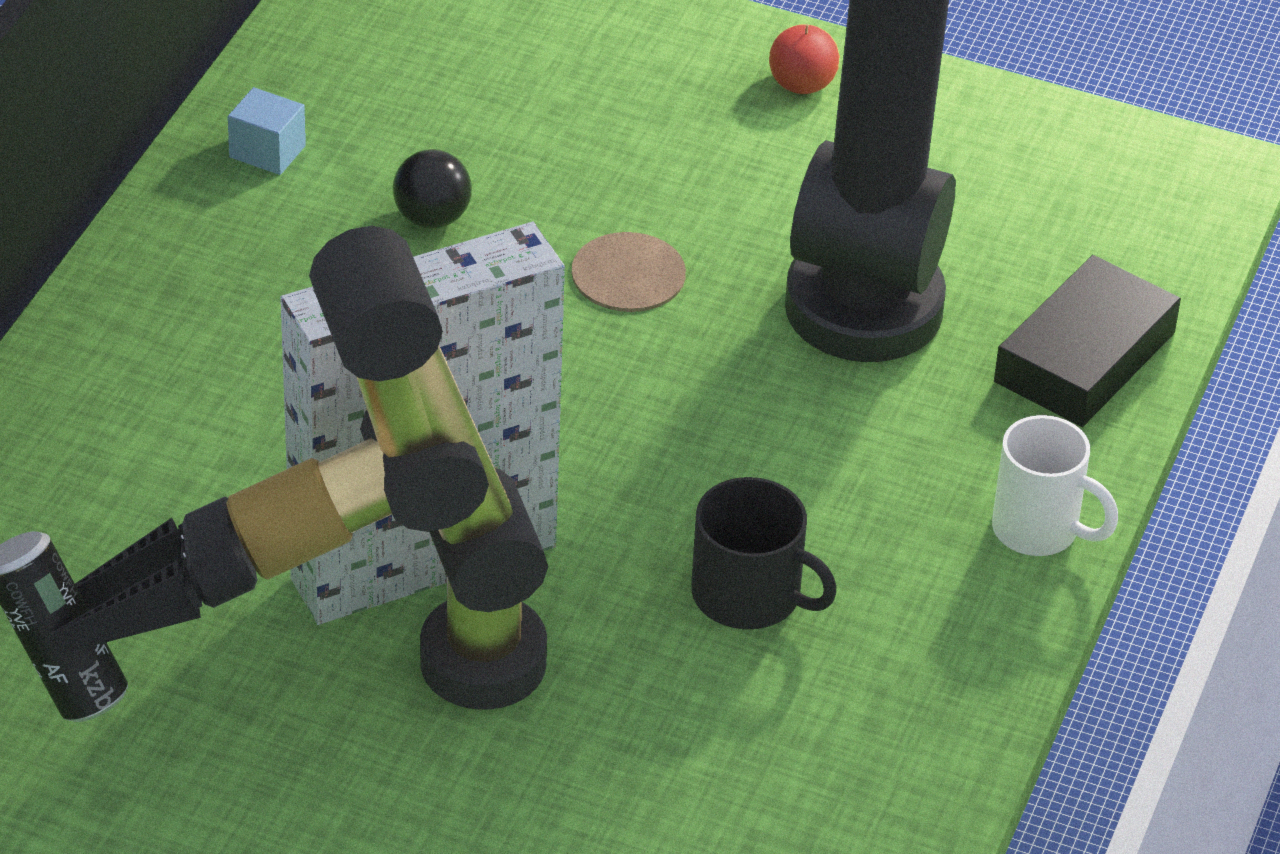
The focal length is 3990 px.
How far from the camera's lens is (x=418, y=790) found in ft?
9.601

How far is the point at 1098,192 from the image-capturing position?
343.7 cm

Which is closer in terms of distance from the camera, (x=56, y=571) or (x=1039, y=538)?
(x=56, y=571)

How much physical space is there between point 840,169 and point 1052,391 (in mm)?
250

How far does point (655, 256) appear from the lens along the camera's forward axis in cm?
335.1

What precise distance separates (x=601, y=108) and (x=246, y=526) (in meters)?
0.807

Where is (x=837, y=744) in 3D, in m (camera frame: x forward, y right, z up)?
(2.973, 0.147, -0.236)

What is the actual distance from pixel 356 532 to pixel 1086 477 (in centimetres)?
56.4

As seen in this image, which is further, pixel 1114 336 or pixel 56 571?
pixel 1114 336

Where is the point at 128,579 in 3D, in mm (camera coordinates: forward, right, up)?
(2867, -367, -110)

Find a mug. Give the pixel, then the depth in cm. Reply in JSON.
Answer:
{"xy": [753, 555], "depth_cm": 299.8}

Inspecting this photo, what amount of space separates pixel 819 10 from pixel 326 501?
1.941 meters

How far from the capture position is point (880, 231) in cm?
319.4

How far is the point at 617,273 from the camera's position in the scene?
3.334 m

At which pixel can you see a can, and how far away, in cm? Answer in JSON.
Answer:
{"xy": [45, 610], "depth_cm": 280.8}

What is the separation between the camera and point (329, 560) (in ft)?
9.834

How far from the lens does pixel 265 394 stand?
3220 mm

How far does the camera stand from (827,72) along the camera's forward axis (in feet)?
11.445

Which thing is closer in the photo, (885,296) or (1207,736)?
(1207,736)
